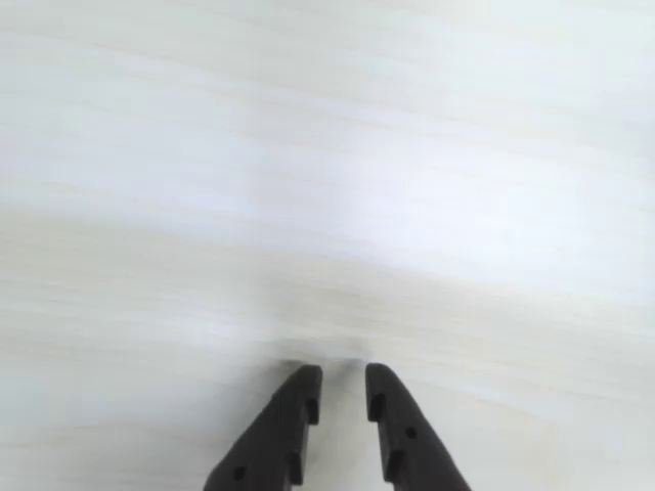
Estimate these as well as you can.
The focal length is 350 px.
- Can you tell how far point [424, 375] is from the camera? Round it.
- ~5 inches.
- what depth is point [234, 17] at
Round it.
- ~5 inches.
- Give the depth of point [452, 326] relative to the camera. Round it.
- ~5 inches.
- Depth to point [298, 49], please. Round it.
- ~5 inches.
- Estimate how far from the lens point [221, 260] is. Round it.
- ~5 inches.
- What depth does the camera see point [298, 282] at? Round it.
- ~5 inches.
- Can you tell how far point [512, 405] is from the camera? Round it.
- ~5 inches.
- Calculate the distance from point [234, 17] to point [512, 405]. Round it.
- ~6 inches.
